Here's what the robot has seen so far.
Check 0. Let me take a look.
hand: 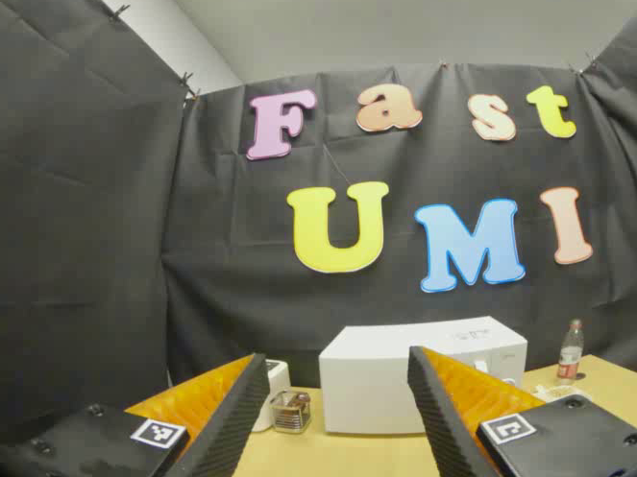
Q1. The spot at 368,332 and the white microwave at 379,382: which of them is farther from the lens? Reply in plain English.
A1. Given the spot at 368,332 and the white microwave at 379,382, the farther one from the lens is the spot at 368,332.

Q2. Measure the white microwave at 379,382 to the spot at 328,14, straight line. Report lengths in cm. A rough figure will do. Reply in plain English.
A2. The distance separating the white microwave at 379,382 and the spot at 328,14 is roughly 281 cm.

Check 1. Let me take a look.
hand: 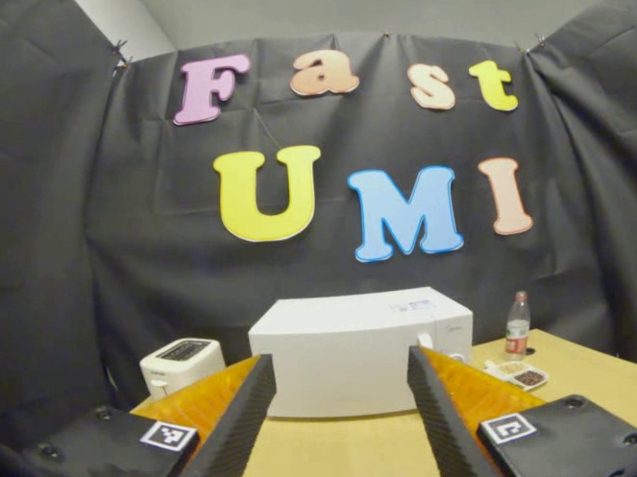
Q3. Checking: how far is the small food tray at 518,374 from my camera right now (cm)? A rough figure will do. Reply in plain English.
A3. The range from the camera to the small food tray at 518,374 is 59 cm.

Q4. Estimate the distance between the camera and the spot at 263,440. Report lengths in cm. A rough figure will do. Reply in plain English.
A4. The depth of the spot at 263,440 is 51 cm.

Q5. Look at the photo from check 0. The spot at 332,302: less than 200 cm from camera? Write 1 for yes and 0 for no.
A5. 1

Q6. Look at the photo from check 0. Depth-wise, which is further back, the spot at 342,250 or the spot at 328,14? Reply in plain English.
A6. Of the spot at 342,250 and the spot at 328,14, the more remote from the camera is the spot at 328,14.

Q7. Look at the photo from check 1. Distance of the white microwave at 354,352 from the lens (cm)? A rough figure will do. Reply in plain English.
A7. The camera sees the white microwave at 354,352 at a depth of 56 cm.

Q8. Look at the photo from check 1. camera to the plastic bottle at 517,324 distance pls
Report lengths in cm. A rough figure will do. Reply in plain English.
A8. Relative to the camera, the plastic bottle at 517,324 sits at a depth of 67 cm.

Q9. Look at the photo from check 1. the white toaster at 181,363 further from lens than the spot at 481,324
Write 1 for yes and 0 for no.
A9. 0

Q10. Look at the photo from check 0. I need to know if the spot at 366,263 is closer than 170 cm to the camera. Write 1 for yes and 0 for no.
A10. 1

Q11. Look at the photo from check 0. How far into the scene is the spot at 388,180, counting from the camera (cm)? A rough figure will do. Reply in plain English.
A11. From where the picture was taken, the spot at 388,180 is about 104 cm away.

